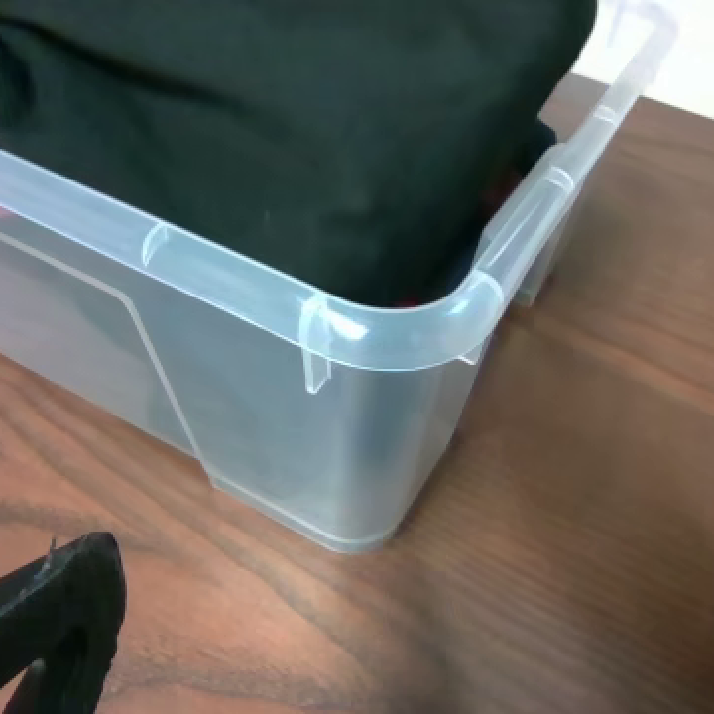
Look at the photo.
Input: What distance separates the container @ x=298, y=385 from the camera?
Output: Around 6.4in.
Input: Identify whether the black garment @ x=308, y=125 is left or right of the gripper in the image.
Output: Confirmed: left.
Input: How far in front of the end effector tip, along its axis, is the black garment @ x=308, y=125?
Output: Close to 5.5in.
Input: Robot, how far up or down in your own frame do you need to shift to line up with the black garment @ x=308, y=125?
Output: You need 2.1in up.
